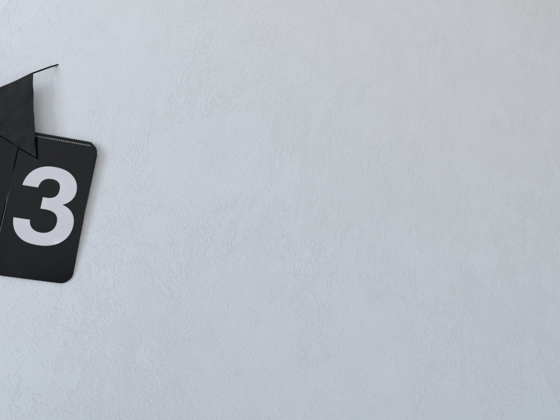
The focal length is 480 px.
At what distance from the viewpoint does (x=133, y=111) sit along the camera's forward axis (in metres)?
1.08

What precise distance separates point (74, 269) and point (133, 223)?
5.9 inches

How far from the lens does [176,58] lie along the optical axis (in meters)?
1.12

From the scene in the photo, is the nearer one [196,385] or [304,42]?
[196,385]

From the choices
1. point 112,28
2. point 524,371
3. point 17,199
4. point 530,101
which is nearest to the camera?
point 17,199

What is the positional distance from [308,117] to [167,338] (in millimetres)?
600

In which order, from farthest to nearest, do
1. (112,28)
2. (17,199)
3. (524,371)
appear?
(524,371) → (112,28) → (17,199)

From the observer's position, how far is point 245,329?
106cm

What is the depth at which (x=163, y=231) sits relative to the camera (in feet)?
3.46

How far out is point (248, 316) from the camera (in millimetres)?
1066

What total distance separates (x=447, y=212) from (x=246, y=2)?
2.35ft

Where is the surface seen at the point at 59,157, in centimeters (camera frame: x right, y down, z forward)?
(-46, -12, 102)

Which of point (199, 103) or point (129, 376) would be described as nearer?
point (129, 376)

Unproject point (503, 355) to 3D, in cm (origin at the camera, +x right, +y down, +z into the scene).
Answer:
(55, 34, 118)

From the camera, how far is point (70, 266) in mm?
1000

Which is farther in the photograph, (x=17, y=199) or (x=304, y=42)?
(x=304, y=42)

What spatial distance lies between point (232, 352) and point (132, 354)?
0.21m

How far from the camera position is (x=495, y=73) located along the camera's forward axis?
1.31 metres

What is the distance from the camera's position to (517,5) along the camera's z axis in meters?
1.36

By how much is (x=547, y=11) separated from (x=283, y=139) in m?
0.89

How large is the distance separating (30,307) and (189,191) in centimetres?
40

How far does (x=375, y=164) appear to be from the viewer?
3.91 feet

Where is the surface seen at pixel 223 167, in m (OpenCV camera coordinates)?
(-0.13, -0.11, 1.11)
